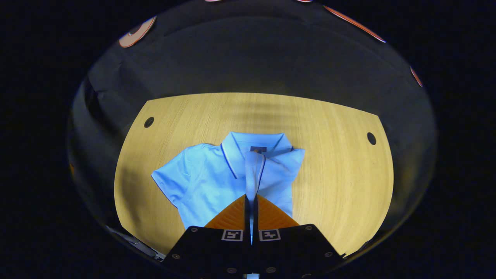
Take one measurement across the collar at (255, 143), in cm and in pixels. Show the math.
Real span ≈ 14.0 cm
Endpoints: (225, 160), (274, 134)
Span in pixels = √((274 − 225)² + (160 − 134)²) = 55 px
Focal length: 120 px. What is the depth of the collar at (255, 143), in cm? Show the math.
Distance = focal length × real span / span in pixels = 120 × 14.0 / 55 = 30.5 cm
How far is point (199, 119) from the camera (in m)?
0.35
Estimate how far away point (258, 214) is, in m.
0.10
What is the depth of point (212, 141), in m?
0.32
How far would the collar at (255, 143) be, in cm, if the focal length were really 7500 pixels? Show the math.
Distance = focal length × real span / span in pixels = 7500 × 14.0 / 55 = 1909.1 cm
